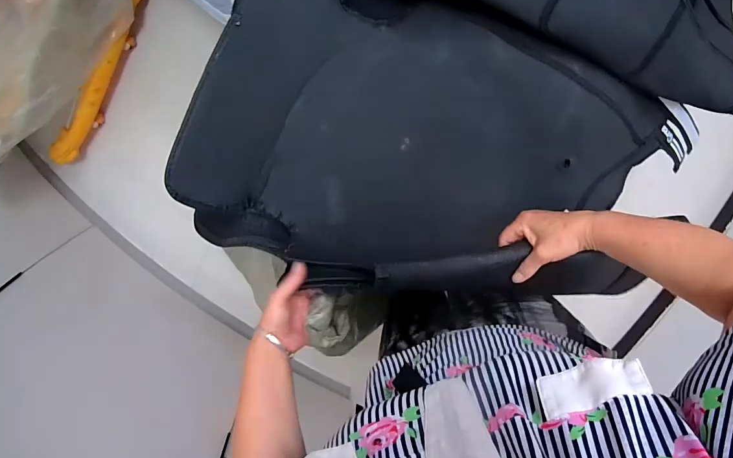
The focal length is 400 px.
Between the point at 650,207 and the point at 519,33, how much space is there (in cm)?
134.9

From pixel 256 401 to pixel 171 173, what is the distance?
13.05 inches

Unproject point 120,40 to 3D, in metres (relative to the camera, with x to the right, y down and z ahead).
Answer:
(-0.894, -0.609, 1.067)

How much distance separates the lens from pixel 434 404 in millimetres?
298

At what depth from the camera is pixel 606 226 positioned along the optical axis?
1.251 feet

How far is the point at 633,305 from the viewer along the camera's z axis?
64.44 inches

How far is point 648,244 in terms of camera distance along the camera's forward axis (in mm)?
335

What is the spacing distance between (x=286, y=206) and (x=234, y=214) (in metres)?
0.086

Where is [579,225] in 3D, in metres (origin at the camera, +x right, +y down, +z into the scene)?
(0.238, -0.003, 0.401)

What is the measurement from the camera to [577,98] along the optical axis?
2.030 feet

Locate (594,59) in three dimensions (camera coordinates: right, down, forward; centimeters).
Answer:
(40.0, -31.4, 59.0)

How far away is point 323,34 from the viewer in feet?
1.960

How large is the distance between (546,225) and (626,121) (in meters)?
0.428

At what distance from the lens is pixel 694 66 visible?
524 mm

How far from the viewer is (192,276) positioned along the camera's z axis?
5.133ft

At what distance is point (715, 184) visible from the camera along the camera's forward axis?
4.081 ft

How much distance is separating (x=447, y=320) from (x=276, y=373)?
0.364m
